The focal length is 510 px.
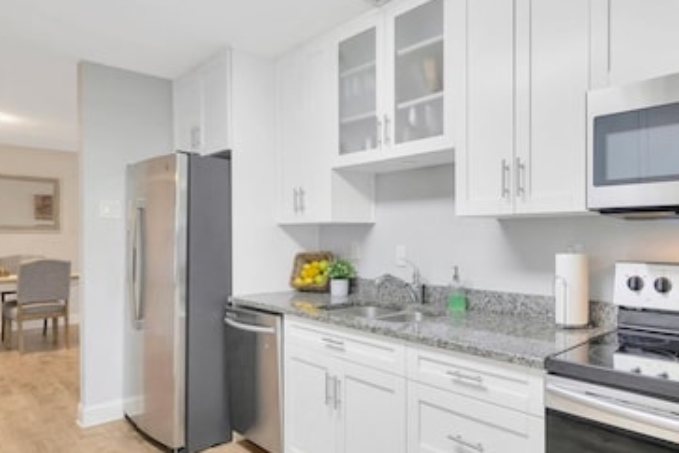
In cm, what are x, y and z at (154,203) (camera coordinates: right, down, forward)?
(-103, -13, 325)

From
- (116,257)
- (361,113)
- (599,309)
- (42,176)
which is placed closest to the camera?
(599,309)

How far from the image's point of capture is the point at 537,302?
6.93 feet

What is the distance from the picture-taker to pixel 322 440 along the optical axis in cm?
237

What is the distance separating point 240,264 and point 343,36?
147cm

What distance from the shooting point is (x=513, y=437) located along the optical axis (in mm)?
1493

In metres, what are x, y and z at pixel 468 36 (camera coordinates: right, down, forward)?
(0.54, -0.78, 2.06)

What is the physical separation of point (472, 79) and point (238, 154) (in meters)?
1.69

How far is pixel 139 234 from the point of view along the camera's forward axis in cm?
341

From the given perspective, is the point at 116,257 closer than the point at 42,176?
Yes

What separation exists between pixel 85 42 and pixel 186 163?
101 cm

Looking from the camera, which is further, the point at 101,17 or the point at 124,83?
the point at 124,83

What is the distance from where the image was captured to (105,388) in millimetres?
3731

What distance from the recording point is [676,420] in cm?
107

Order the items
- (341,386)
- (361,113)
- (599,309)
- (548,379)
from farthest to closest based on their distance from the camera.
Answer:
1. (361,113)
2. (341,386)
3. (599,309)
4. (548,379)

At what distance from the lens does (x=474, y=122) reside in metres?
2.02

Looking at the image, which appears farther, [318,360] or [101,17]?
[101,17]

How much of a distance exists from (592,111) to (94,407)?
3558mm

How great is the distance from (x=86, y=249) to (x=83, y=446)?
1.20m

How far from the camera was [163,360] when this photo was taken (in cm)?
315

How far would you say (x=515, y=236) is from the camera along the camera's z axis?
2234mm

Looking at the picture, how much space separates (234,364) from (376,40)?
77.5 inches

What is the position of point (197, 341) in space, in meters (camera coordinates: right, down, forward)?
(-0.77, 0.66, 3.09)
